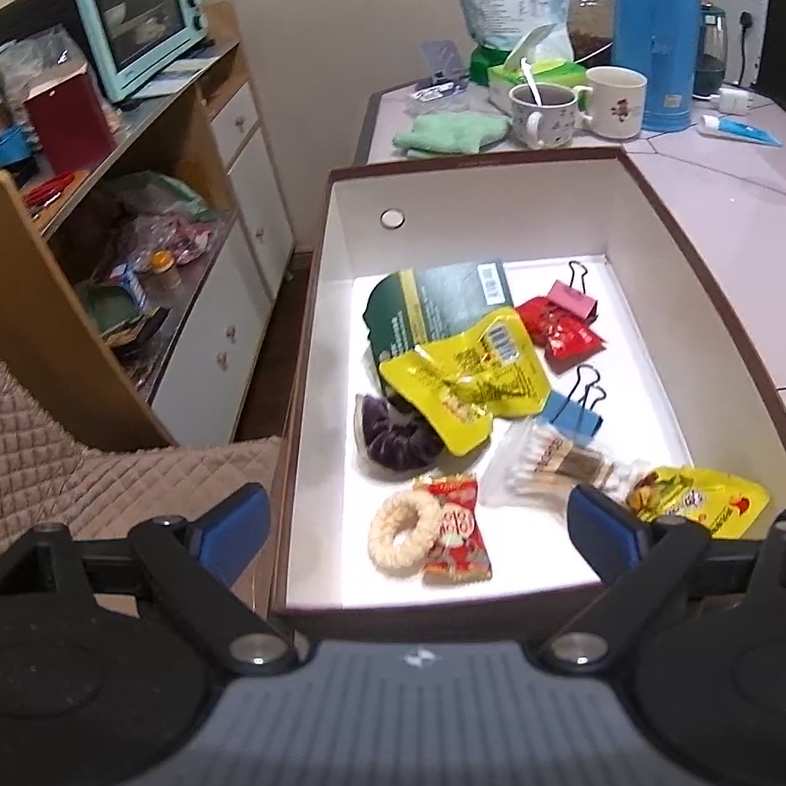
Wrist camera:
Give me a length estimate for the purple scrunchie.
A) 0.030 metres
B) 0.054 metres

B

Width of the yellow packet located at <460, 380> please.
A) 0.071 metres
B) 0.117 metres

A

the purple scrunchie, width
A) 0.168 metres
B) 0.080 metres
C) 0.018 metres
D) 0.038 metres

D

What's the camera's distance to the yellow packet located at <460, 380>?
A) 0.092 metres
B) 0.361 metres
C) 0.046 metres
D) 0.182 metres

B

